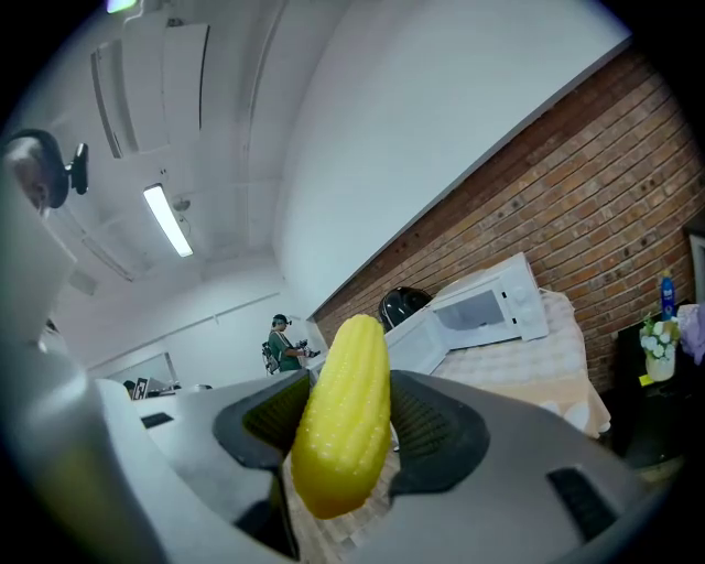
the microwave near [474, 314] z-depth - 73.4 cm.
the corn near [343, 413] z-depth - 8.5 cm.
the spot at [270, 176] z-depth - 171.6 cm.
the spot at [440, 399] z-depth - 6.7 cm.
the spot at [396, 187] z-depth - 80.7 cm.
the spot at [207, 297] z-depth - 234.8 cm.
